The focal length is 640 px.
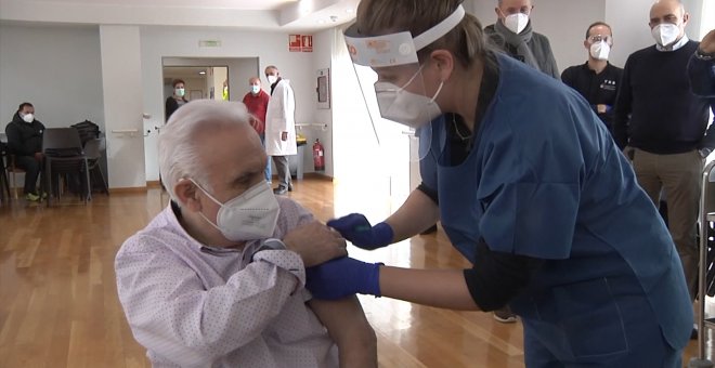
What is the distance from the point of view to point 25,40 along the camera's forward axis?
8.79 meters

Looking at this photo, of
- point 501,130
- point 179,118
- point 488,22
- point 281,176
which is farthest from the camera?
point 281,176

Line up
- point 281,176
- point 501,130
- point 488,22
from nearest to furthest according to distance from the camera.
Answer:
point 501,130
point 488,22
point 281,176

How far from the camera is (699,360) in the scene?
2484mm

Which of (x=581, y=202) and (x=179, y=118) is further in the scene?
(x=179, y=118)

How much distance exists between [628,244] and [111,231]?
5447 mm

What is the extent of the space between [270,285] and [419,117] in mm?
397

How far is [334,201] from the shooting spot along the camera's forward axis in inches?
282

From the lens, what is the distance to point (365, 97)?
1517 mm

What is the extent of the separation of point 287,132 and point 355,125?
5.62ft

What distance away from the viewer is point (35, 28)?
28.9 feet

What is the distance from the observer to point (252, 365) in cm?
121

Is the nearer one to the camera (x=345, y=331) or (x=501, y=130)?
(x=501, y=130)

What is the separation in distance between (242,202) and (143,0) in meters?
7.84

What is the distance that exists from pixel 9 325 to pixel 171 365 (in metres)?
2.55

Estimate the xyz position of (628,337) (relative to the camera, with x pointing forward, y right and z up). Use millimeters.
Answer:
(1056, 451, -255)

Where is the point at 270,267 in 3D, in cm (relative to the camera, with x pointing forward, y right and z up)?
(111, -15, -15)

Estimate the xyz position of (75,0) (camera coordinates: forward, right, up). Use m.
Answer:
(8.23, -3.66, 2.38)

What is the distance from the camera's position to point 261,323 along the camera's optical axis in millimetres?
1101

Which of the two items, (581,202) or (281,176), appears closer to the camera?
(581,202)

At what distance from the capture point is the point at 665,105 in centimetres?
337

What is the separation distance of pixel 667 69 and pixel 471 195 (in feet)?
9.09

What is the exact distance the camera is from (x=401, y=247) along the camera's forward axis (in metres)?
4.84
